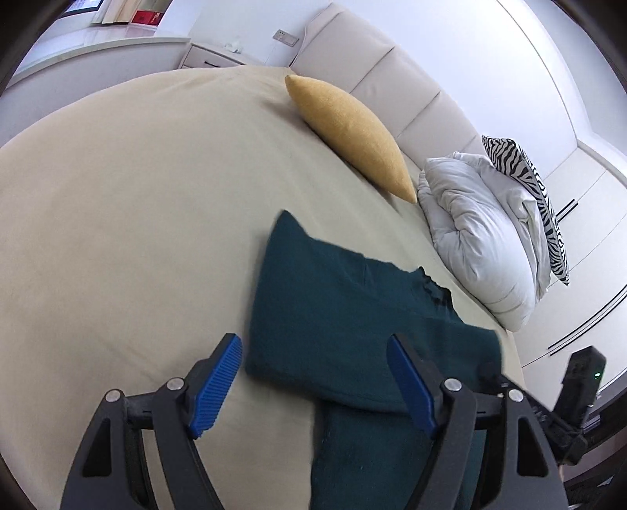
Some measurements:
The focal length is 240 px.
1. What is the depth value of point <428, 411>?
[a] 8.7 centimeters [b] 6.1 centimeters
[b]
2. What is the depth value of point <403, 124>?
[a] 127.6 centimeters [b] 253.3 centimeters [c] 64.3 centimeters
[a]
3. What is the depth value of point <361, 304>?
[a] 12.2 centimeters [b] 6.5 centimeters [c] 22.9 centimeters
[c]
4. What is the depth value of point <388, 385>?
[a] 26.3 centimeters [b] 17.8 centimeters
[b]
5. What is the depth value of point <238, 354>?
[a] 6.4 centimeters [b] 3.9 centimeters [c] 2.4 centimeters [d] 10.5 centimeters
[d]
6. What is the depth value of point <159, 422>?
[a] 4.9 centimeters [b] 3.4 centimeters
[a]
